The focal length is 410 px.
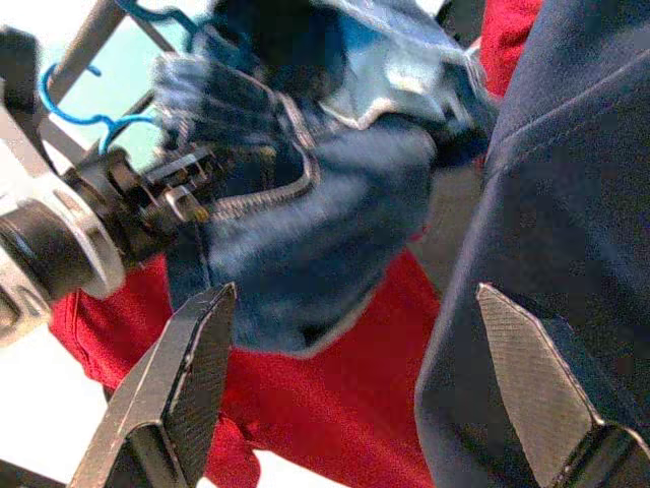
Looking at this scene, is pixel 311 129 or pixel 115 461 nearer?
pixel 115 461

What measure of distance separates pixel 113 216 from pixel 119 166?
0.027 m

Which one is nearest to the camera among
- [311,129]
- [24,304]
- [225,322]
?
[225,322]

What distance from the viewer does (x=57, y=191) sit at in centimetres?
19.4

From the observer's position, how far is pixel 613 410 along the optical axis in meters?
0.067

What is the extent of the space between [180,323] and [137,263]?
15.5cm

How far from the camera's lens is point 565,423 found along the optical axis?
0.074 m

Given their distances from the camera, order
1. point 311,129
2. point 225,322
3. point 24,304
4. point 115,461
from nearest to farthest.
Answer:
point 115,461 → point 225,322 → point 24,304 → point 311,129

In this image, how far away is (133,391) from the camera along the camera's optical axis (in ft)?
0.234

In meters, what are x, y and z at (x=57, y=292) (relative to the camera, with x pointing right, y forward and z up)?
(-0.123, 0.189, -0.025)

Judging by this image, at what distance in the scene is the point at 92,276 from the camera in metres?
0.203

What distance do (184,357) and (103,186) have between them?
0.160m

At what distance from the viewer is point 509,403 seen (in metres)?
0.096

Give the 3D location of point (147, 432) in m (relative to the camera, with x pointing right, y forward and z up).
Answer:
(-0.028, 0.066, -0.031)

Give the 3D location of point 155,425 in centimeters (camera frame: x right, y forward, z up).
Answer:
(-2.7, 6.6, -3.0)

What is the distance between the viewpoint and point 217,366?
9.3 centimetres

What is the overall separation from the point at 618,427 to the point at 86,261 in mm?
208

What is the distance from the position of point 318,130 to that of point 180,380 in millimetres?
280

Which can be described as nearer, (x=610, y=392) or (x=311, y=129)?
(x=610, y=392)

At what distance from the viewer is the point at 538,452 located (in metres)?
0.083

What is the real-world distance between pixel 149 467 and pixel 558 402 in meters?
0.073

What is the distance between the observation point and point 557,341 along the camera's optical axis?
0.080 m

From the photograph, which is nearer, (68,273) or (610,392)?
(610,392)
